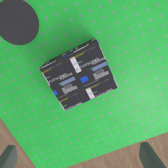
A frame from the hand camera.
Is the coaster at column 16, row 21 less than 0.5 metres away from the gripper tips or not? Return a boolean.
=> true
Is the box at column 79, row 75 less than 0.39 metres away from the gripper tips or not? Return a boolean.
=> true
